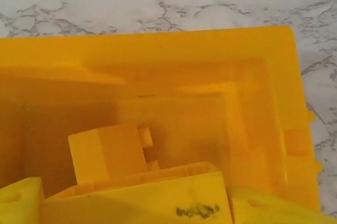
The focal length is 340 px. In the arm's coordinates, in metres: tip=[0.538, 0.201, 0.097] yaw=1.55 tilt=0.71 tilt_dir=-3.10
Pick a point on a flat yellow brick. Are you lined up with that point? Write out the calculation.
Flat yellow brick: at (135, 216)
Where the gripper would land if it went straight down: (136, 203)
Error right in the picture ≈ 0.000 m
Error up in the picture ≈ -0.001 m
Picture right, in the arm's axes = (cos(yaw), sin(yaw)) = (cos(1.55), sin(1.55)) = (0.021, 1.000)
Picture up, in the arm's axes = (-sin(yaw), cos(yaw)) = (-1.000, 0.021)
Move = error right × picture right + error up × picture up = 0.000 × (0.021, 1.000) + (-0.001) × (-1.000, 0.021) = (0.001, 0.000) m
Goal = tip + move = (0.538, 0.201) + (0.001, 0.000) = (0.539, 0.201) m
Distance to move = √(0.001² + 0.000²) = 0.001 m
Lined up (within 0.02 m)? 0.001 < 0.02, so yes
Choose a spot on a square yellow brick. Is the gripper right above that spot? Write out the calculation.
Square yellow brick: at (104, 151)
Where the gripper would land if it went straight down: (136, 203)
Error right in the picture ≈ -0.016 m
Error up in the picture ≈ 0.017 m
Picture right, in the arm's axes = (cos(yaw), sin(yaw)) = (cos(1.55), sin(1.55)) = (0.021, 1.000)
Picture up, in the arm's axes = (-sin(yaw), cos(yaw)) = (-1.000, 0.021)
Move = error right × picture right + error up × picture up = -0.016 × (0.021, 1.000) + 0.017 × (-1.000, 0.021) = (-0.017, -0.016) m
Goal = tip + move = (0.538, 0.201) + (-0.017, -0.016) = (0.521, 0.185) m
Distance to move = √((-0.017)² + (-0.016)²) = 0.023 m
Lined up (within 0.02 m)? 0.023 ≥ 0.02, so no
